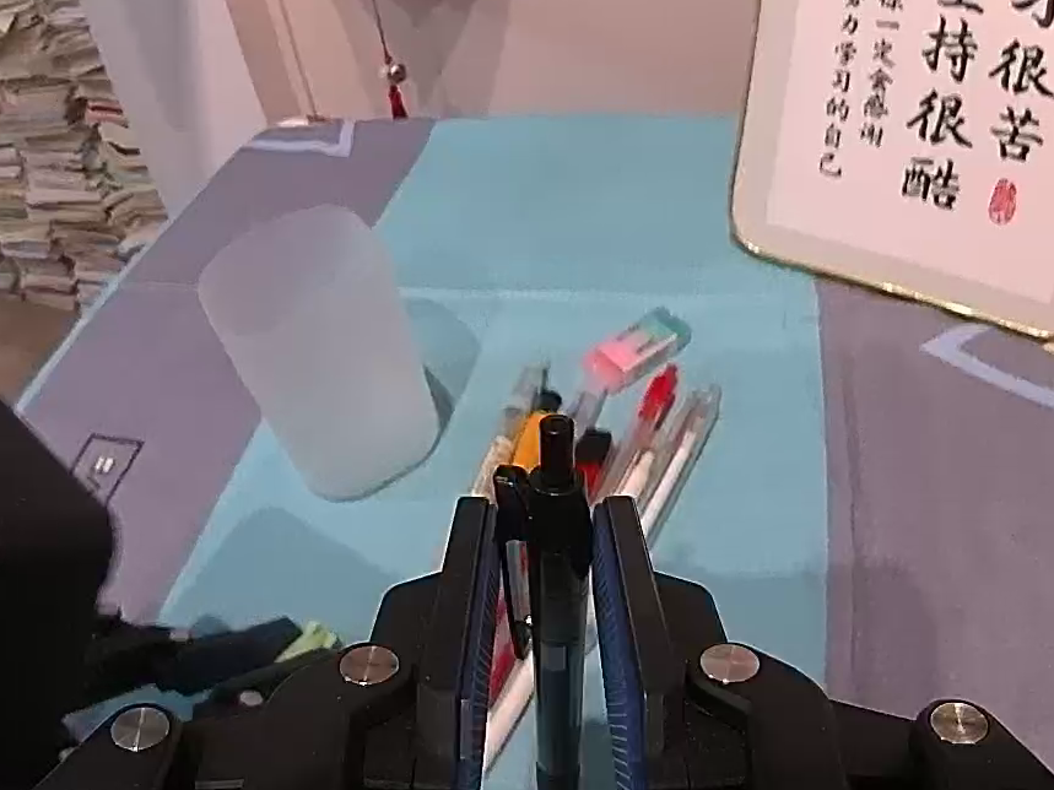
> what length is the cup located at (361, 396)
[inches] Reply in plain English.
The longest side of the cup located at (361, 396) is approximately 4.4 inches.
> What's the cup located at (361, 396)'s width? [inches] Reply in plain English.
In reality, the cup located at (361, 396) is 2.5 inches wide.
